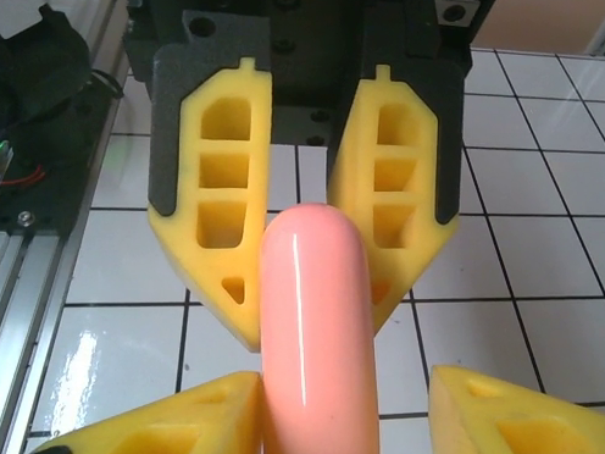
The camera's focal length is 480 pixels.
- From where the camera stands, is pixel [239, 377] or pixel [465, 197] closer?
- pixel [239, 377]
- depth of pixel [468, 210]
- 506 millimetres
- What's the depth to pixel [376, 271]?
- 109 millimetres
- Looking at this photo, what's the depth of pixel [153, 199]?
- 106 millimetres
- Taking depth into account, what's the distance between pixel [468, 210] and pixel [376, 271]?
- 430 millimetres
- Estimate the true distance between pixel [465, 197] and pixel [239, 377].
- 473 millimetres
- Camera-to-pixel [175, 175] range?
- 106 millimetres
